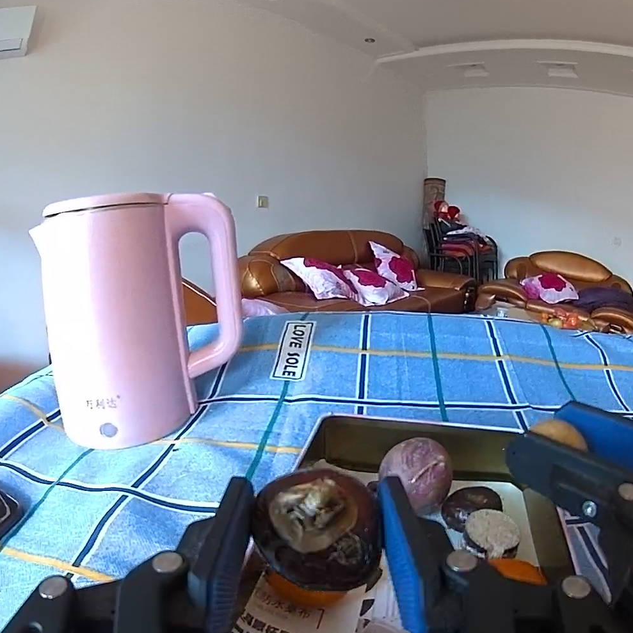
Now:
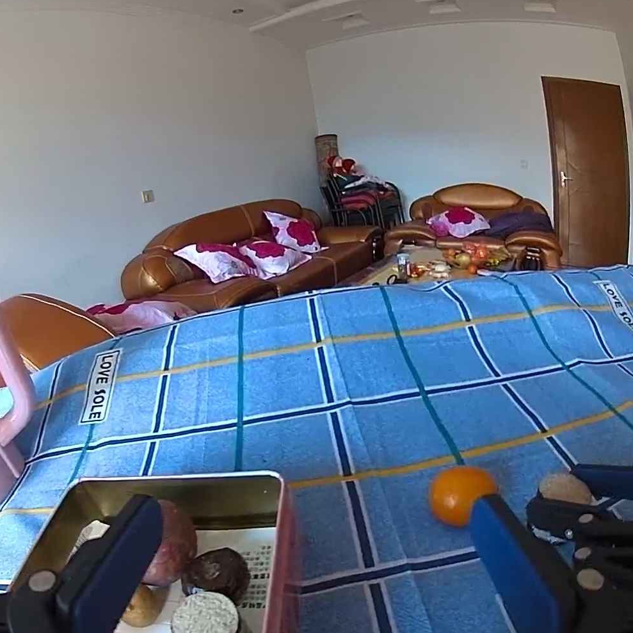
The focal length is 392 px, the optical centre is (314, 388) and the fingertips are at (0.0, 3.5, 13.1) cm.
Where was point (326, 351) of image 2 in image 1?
[506, 364]
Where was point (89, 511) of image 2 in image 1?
[327, 446]
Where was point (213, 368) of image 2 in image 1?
[410, 357]
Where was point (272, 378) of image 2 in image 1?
[464, 376]
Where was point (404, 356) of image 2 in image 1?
[563, 381]
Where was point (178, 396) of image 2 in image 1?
[379, 374]
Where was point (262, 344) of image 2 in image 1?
[451, 347]
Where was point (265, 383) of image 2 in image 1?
[458, 378]
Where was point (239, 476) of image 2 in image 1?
[497, 432]
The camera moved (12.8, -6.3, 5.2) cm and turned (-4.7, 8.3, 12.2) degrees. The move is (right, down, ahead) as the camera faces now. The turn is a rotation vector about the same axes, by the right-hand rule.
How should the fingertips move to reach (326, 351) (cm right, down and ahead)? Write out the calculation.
In image 1: (506, 364)
Lens distortion: too large to triangulate
Depth by eye ≈ 36.5 cm
Right of the camera = (x - centre x) · depth / focal length = (326 - 314) · 36.5 / 392 = 1.1 cm
Down from the camera = (y - centre y) · depth / focal length = (351 - 388) · 36.5 / 392 = -3.4 cm
From the fingertips = (right, down, depth) - fingertips = (1.1, -3.4, 36.5) - (0.0, 3.5, 13.1) = (1.1, -6.9, 23.4) cm
Between the fingers? no
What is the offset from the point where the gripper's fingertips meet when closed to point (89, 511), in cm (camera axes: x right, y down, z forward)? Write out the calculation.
In image 1: (327, 446)
Lens distortion: too large to triangulate
Depth by eye ≈ 22.6 cm
Right of the camera ≈ -15.4 cm
Down from the camera ≈ 8.3 cm
From the fingertips = (right, down, depth) - fingertips = (-15.4, 8.3, 22.6) - (0.0, 3.5, 13.1) = (-15.4, 4.8, 9.5) cm
Between the fingers? no
